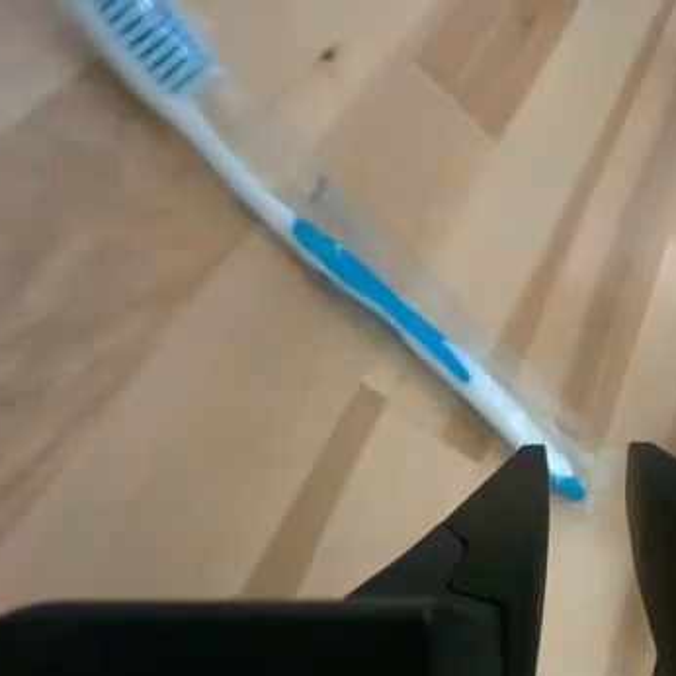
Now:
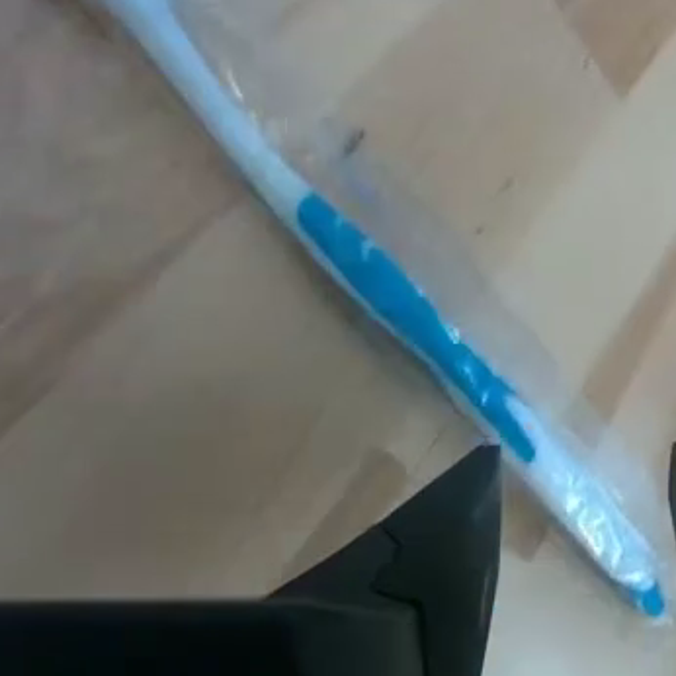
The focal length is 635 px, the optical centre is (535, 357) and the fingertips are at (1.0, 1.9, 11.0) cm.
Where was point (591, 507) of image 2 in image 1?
[520, 417]
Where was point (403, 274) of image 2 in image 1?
[366, 265]
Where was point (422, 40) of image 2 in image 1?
[355, 116]
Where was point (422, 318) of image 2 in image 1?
[383, 289]
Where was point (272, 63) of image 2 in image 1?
[262, 140]
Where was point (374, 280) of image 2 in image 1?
[349, 267]
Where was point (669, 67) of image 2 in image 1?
[527, 118]
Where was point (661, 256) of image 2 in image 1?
[543, 247]
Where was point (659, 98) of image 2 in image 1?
[523, 140]
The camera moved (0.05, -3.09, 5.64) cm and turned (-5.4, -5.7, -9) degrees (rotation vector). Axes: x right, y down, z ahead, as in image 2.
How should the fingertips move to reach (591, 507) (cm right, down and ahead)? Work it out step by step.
In image 1: (520, 417)
Lens distortion: small
With the camera's turn undone = (520, 417) rotated by (5.4, 5.7, 9) degrees = (578, 359)
Parallax in y = 359 - 507 = -148 px
Pixels from centre = 359 - 357 = 2 px
Depth = (focal length · move down - pixels from centre · move ahead) / parallax = (635 · (-3.09) - 2 · 5.64) / (-148) = (-1962.15 - 11.28) / (-148) = -1973.43 / (-148) = 13.3 cm
Right of the camera = (x - centre x) · depth / focal length = (591 - 535) · 13.3 / 635 = 1.2 cm
Down from the camera = (y - centre y) · depth / focal length = (507 - 357) · 13.3 / 635 = 3.1 cm
Offset = (right, down, depth) - fingertips = (1.2, 3.1, 13.3) - (1.0, 1.9, 11.0) = (0.2, 1.2, 2.3) cm
Would the fingertips close on that exact spot? no
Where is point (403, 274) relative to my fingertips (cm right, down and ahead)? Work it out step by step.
In image 1: (366, 265)
Lens distortion: small
With the camera's turn undone = (366, 265) rotated by (5.4, 5.7, 9) degrees = (450, 185)
Parallax in y = 185 - 274 = -89 px
Pixels from centre = 185 - 357 = -172 px
Depth = (focal length · move down - pixels from centre · move ahead) / parallax = (635 · (-3.09) - (-172) · 5.64) / (-89) = (-1962.15 - (-970.08)) / (-89) = -992.07 / (-89) = 11.1 cm
Right of the camera = (x - centre x) · depth / focal length = (403 - 535) · 11.1 / 635 = -2.3 cm
Down from the camera = (y - centre y) · depth / focal length = (274 - 357) · 11.1 / 635 = -1.5 cm
Offset = (right, down, depth) - fingertips = (-2.3, -1.5, 11.1) - (1.0, 1.9, 11.0) = (-3.3, -3.4, 0.1) cm
Would the fingertips close on that exact spot? no
